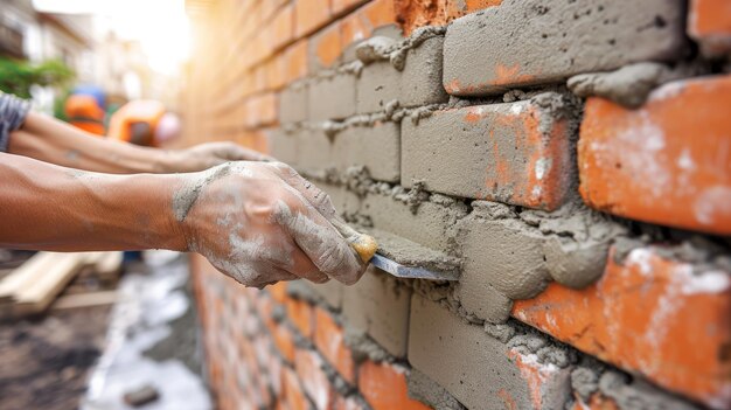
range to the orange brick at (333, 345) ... 63.7 cm.
